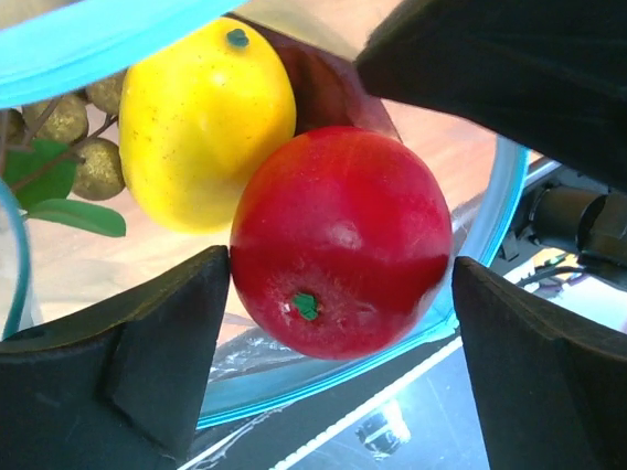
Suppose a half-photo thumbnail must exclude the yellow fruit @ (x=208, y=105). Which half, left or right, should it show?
right
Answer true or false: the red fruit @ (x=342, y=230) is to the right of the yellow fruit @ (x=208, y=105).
true
